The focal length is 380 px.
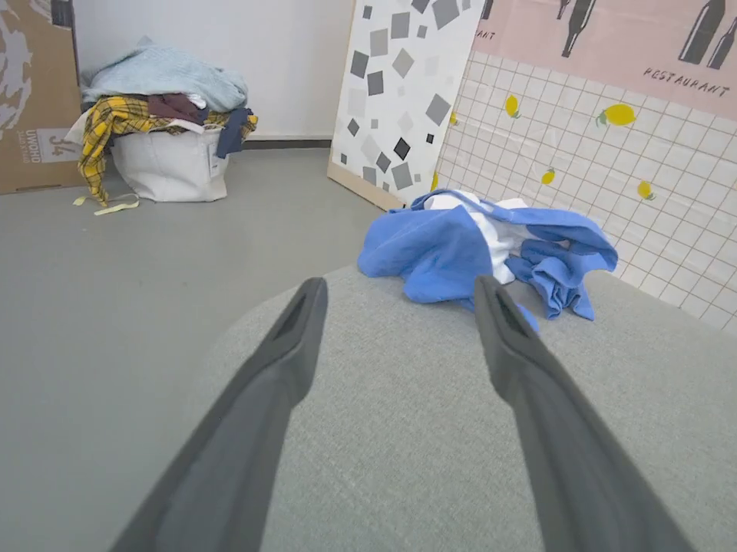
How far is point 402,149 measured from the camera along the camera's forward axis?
4.328 feet

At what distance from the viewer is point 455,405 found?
284 mm

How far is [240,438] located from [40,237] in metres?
1.22

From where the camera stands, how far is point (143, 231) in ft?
3.52

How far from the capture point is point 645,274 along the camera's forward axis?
906mm

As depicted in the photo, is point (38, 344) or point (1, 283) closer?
point (38, 344)

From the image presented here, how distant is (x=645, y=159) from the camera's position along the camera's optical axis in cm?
84.2

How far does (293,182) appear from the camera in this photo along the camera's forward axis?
157.6 cm

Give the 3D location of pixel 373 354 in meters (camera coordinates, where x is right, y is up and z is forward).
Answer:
(0.004, -0.066, 0.321)

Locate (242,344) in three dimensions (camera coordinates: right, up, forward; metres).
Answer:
(-0.110, -0.059, 0.333)

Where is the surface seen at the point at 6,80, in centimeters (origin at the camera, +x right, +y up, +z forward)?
(-89.5, 48.2, 90.2)

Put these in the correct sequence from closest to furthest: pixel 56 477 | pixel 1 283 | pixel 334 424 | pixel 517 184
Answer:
pixel 334 424
pixel 56 477
pixel 1 283
pixel 517 184

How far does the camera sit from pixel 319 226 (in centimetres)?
128.9

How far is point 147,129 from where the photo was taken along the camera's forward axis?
101.3 cm

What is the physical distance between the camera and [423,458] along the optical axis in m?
0.25

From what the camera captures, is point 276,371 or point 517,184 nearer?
point 276,371

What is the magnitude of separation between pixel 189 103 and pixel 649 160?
3.941 feet

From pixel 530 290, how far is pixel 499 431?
0.21m

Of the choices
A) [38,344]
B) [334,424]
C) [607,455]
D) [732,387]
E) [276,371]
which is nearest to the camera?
[607,455]

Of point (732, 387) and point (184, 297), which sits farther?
point (184, 297)

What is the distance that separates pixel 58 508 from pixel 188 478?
2.147 feet

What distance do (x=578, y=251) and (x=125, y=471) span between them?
680 millimetres

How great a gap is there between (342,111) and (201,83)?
1.811ft
